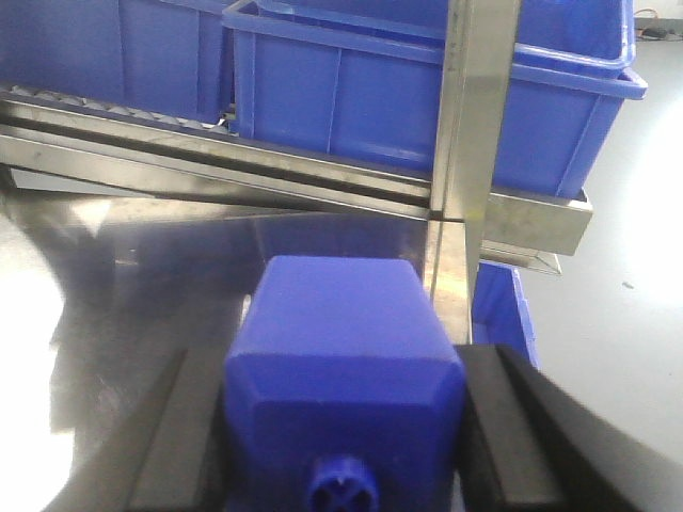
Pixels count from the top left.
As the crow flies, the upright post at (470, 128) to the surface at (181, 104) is 15.4 inches.
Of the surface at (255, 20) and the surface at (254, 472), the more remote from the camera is the surface at (255, 20).
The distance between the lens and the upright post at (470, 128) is 22.5 inches.
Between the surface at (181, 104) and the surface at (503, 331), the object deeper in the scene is the surface at (503, 331).
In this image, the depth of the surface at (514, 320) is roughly 43.2 inches.
